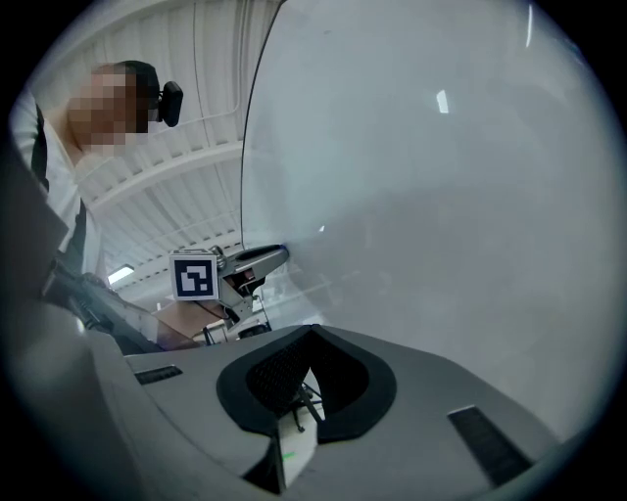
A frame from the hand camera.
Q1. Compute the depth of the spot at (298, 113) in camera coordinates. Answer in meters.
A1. 0.188

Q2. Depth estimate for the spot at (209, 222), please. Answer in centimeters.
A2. 231.2

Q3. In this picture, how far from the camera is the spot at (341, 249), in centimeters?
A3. 18.4

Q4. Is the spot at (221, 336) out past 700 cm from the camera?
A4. No.

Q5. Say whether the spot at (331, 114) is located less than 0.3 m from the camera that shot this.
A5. Yes.

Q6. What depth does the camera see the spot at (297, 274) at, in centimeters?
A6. 31.6

